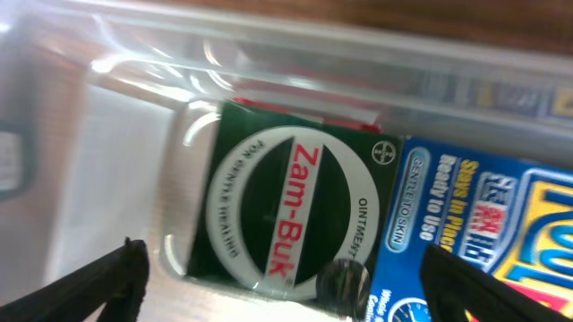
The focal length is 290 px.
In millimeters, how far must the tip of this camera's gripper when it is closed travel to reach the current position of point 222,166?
38

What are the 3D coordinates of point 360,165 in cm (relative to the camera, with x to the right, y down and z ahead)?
(2.4, 0.2, 9.3)

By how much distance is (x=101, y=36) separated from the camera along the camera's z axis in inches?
7.10

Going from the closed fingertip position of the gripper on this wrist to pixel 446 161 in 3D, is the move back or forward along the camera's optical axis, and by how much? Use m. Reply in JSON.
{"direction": "forward", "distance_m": 0.024}

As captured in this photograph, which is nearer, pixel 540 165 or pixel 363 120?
pixel 540 165

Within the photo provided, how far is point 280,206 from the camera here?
94 millimetres

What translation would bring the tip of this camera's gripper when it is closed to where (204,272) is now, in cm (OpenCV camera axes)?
(-2.7, 0.4, 0.5)

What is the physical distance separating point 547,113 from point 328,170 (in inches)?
5.01

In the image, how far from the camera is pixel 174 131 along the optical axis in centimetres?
17.3

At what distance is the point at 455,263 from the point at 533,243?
62mm

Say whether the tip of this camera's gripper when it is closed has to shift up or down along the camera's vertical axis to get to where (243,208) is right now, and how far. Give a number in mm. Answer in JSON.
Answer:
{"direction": "up", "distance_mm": 19}

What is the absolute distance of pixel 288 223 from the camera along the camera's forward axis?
9.4 centimetres

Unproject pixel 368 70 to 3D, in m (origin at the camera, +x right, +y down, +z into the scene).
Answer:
(0.045, -0.048, 0.155)

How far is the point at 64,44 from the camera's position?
0.606 ft

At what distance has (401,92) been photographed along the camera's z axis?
15.2 cm

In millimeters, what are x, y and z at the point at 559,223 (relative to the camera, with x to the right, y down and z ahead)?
(107, 25, 112)

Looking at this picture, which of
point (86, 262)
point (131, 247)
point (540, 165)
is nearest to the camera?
point (131, 247)

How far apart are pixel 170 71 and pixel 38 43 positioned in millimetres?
96

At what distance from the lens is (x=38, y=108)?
18.8cm

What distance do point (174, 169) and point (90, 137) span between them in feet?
0.199

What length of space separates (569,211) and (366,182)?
0.287 ft

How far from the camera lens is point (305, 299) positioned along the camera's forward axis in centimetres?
9.3

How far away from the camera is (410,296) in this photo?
0.395 feet

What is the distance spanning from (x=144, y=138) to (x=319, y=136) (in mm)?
126

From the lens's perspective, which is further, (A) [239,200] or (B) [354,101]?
(B) [354,101]

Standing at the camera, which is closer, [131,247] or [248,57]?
[131,247]

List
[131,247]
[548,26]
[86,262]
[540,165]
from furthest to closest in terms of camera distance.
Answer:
[86,262]
[548,26]
[540,165]
[131,247]
